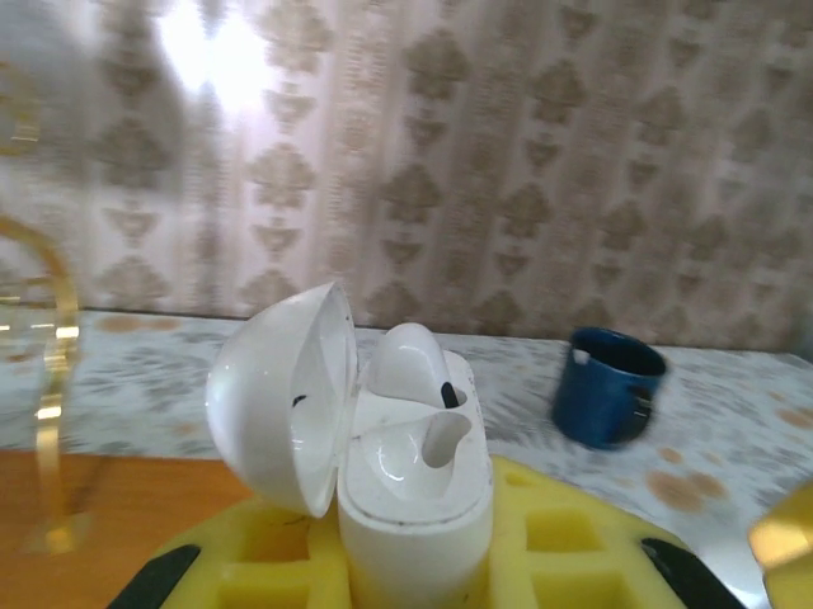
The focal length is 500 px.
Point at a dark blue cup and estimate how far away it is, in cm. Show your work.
Position in the image: (610, 387)
Opposite edges: (561, 377), (653, 405)
Apparent span = √((653 − 561)² + (405 − 377)²) = 96 px
Actual span ≈ 8.4 cm
Depth = focal length × actual span / apparent span = 500 × 8.4 / 96 = 43.8 cm
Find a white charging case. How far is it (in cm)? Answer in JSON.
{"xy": [409, 476], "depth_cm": 6.4}
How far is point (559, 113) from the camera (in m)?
0.554
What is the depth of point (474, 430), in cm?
7.0
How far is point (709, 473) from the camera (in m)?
0.445
